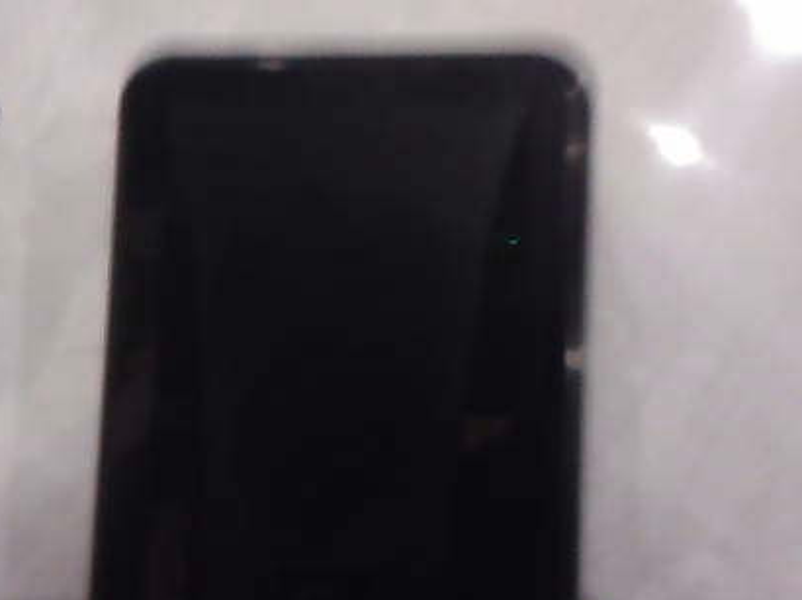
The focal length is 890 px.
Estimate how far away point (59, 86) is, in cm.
12.8
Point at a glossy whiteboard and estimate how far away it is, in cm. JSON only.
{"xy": [795, 376], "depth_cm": 10.7}
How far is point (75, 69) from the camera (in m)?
0.128
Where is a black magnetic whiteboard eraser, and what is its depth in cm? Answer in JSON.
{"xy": [335, 415], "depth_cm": 10.7}
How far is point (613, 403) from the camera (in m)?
0.111
